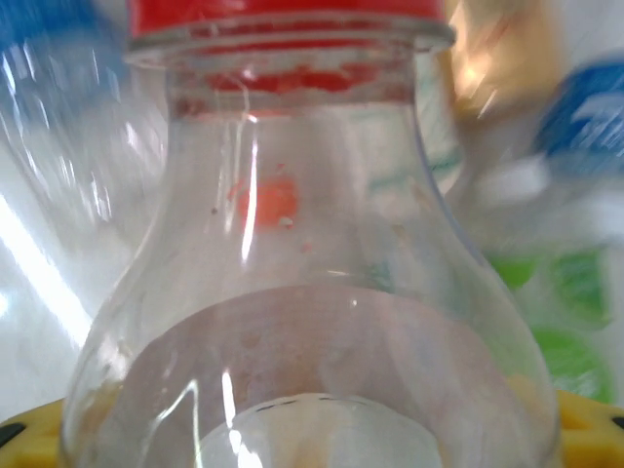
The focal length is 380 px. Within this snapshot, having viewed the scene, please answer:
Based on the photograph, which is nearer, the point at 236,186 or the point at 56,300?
the point at 236,186

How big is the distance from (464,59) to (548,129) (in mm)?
68

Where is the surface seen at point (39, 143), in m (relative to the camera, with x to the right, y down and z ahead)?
(-0.138, -0.047, 0.196)

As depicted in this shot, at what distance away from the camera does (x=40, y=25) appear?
149 millimetres

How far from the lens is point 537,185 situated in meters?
0.19

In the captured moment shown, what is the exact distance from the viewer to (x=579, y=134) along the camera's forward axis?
7.52 inches

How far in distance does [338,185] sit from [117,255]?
0.12 meters

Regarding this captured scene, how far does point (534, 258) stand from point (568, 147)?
6.5 cm

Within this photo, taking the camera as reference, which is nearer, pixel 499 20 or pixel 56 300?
pixel 499 20

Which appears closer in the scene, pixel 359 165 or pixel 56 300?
pixel 359 165

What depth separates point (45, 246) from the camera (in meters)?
0.19

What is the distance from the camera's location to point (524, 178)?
0.18 meters

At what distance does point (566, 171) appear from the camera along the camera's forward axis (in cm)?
20.2

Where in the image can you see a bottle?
[293,293]

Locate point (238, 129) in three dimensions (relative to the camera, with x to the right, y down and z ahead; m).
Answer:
(-0.028, -0.043, 0.154)

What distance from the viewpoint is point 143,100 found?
204 mm

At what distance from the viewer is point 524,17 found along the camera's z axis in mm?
169

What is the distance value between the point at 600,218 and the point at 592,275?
35mm
